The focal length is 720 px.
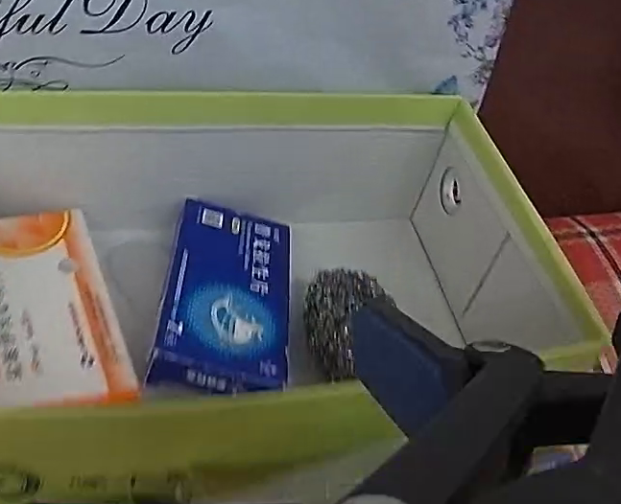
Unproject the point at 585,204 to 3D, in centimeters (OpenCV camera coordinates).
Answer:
(19.2, -2.6, 47.0)

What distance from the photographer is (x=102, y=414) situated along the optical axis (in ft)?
0.65

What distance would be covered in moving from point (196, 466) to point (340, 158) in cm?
18.1

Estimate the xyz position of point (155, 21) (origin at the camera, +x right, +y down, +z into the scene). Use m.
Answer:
(-0.063, -0.096, 0.281)

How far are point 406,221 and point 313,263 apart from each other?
6.6 centimetres

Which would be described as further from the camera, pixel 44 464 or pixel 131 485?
pixel 131 485

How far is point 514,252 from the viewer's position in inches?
12.53

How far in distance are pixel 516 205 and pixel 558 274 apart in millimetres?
43

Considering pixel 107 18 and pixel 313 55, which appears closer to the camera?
pixel 107 18

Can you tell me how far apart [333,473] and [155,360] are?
0.271 feet

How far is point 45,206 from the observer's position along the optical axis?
1.092 feet

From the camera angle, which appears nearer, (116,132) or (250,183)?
(116,132)

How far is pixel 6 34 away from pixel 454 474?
0.26 m

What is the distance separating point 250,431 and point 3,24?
188mm

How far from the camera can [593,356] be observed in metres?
0.26

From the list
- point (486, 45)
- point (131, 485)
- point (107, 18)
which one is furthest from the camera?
point (486, 45)

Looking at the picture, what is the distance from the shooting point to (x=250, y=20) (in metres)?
0.29

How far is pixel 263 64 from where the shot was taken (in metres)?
0.31

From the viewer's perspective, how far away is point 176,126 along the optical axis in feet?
1.04

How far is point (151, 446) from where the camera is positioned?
219 millimetres

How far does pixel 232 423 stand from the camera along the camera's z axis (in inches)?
8.56

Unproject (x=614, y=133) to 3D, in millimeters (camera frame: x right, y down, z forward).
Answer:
(199, -68, 428)

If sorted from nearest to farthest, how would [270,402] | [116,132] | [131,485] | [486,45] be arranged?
[270,402], [131,485], [116,132], [486,45]
